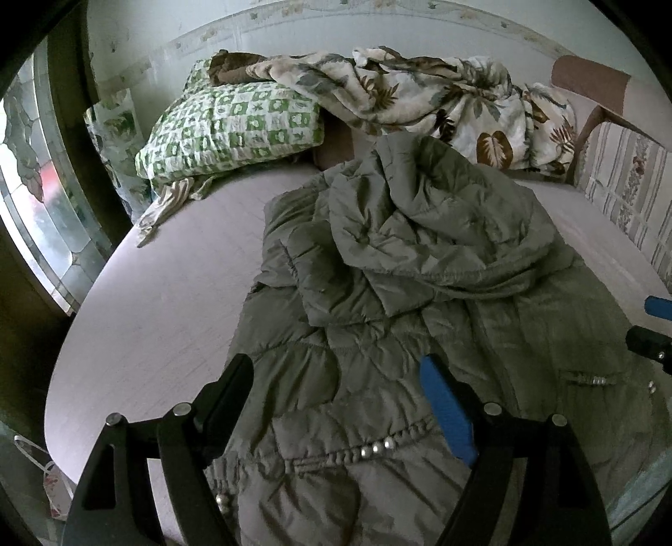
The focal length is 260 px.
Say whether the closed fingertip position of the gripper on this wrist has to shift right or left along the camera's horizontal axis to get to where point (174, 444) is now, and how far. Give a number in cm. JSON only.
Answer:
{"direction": "left", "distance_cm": 4.5}

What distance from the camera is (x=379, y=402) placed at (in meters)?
0.188

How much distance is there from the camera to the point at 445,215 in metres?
0.226

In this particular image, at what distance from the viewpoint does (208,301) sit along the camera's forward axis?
319mm

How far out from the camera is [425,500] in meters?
0.130

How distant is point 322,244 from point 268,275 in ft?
0.253

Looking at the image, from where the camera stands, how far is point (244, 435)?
0.171 metres

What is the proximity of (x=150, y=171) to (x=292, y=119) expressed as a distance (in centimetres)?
40.3

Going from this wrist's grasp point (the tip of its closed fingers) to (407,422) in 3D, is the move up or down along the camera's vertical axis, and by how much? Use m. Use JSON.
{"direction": "down", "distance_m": 0.069}

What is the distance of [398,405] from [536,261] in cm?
20.1

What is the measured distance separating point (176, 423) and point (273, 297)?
214 millimetres

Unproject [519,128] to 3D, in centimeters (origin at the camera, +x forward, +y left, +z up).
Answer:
(46.2, -50.2, 43.5)

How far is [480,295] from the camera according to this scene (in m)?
0.219

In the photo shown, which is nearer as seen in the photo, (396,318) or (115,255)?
(396,318)

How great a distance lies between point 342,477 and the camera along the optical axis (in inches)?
5.99

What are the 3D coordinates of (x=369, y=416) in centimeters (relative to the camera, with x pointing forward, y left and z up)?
(18.1, -2.7, -9.9)

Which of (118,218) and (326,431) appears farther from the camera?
(118,218)

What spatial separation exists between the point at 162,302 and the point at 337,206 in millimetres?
292

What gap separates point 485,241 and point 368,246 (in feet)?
0.388

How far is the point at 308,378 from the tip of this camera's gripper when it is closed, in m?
0.089

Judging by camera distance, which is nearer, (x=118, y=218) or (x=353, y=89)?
(x=353, y=89)

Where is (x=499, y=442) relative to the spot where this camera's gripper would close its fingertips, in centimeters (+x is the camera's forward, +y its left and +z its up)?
(-7.7, -4.8, -1.0)

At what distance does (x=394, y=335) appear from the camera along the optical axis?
0.754ft

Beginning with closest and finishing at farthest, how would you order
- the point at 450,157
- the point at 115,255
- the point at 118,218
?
1. the point at 450,157
2. the point at 115,255
3. the point at 118,218

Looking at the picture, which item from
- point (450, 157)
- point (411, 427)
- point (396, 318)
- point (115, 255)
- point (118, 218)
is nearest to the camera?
point (411, 427)

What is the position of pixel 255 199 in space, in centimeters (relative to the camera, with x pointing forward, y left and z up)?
(50.8, 16.8, 18.9)

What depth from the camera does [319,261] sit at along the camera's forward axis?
246 millimetres
